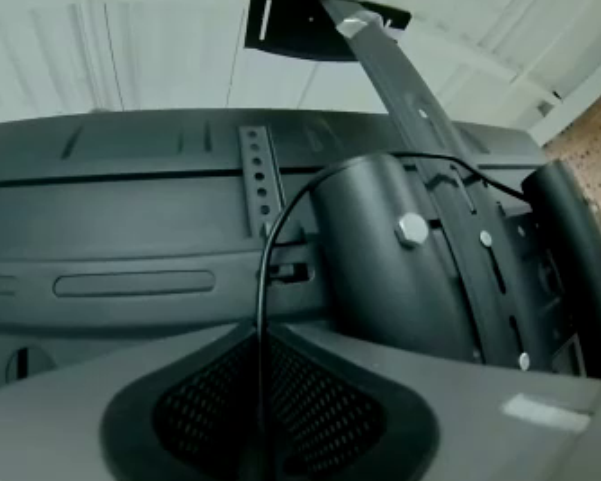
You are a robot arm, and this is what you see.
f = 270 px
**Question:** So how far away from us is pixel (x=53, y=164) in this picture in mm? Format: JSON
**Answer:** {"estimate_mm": 197}

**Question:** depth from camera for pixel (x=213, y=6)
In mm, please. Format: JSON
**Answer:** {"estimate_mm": 899}

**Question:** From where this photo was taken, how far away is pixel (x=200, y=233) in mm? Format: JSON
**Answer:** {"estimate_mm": 212}

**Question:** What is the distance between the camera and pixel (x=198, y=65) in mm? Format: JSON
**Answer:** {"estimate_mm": 1332}

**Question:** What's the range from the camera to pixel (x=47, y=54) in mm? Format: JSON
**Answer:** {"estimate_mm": 880}

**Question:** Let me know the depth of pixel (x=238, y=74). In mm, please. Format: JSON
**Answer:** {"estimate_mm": 1483}

